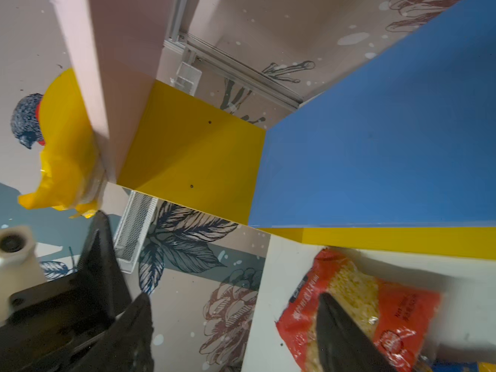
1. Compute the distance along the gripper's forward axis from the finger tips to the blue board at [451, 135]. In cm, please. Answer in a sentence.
The remaining forward travel before the fingers are even with the blue board is 13.6 centimetres.
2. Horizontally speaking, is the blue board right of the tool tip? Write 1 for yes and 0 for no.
1
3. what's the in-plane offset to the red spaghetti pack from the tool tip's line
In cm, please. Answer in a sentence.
Relative to where the gripper currently aims, the red spaghetti pack lies 18.1 centimetres right and 18.6 centimetres down.
